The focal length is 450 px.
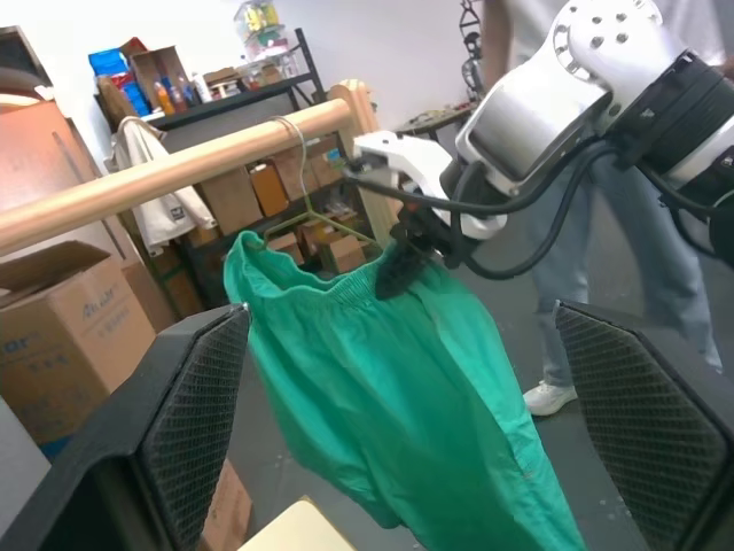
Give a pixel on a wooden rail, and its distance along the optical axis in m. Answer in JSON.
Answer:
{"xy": [173, 172], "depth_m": 0.397}

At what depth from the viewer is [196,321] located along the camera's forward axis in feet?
0.29

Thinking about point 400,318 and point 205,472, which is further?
point 400,318

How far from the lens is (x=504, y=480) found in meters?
0.32

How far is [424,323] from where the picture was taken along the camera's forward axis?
344 millimetres

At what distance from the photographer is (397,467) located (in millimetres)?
404

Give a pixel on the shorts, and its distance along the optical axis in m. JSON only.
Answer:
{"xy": [401, 380], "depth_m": 0.367}

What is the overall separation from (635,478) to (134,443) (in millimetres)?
80

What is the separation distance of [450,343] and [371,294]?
0.07m

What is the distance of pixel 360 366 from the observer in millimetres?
365

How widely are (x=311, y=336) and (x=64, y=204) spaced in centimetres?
22.8

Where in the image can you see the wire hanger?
(307, 206)

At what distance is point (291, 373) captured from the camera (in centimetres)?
39.6

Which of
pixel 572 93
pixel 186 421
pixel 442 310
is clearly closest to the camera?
pixel 186 421

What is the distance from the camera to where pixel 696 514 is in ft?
0.21

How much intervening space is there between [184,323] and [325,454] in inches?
13.90

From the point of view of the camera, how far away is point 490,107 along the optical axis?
0.831 ft

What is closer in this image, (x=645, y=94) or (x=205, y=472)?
(x=205, y=472)

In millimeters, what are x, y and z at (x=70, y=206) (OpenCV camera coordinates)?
(-242, -60, 367)

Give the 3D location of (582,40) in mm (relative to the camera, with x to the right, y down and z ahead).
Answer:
(116, -129, 241)
